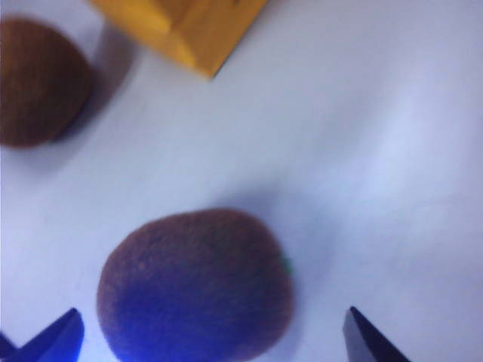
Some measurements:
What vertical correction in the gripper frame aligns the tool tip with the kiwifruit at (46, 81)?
up by 3.4 cm
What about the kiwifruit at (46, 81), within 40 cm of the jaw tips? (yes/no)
yes
